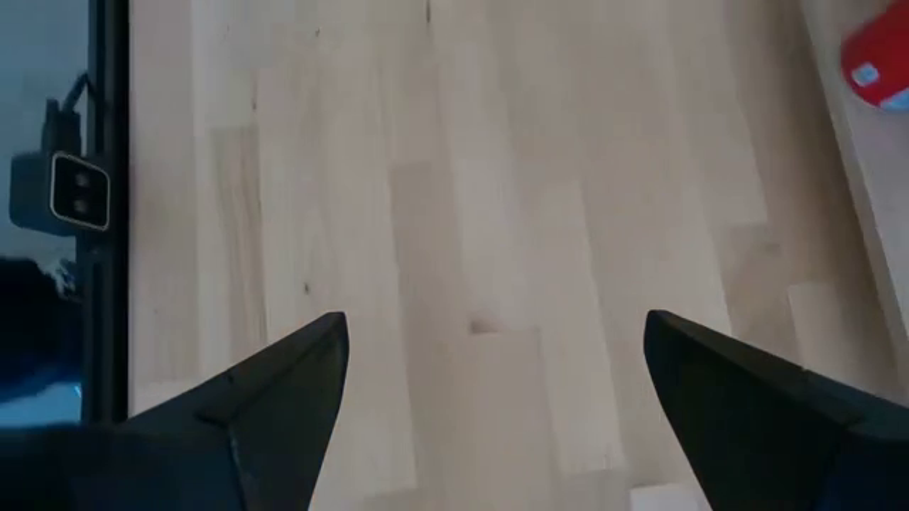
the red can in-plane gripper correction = Right 10.0 inches, up 3.0 inches.
